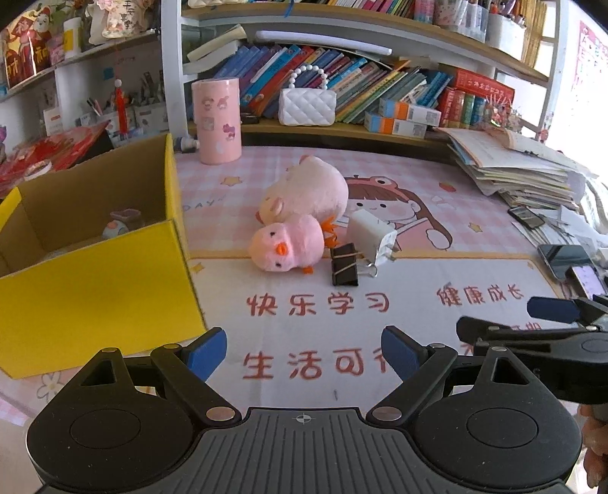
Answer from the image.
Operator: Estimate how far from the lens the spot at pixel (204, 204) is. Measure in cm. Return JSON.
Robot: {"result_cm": 38.6}
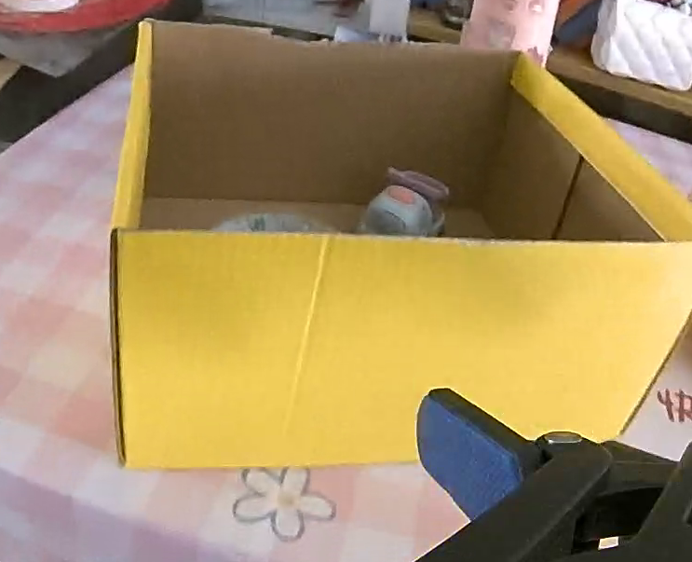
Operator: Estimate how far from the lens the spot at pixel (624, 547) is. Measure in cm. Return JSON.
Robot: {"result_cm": 7.1}
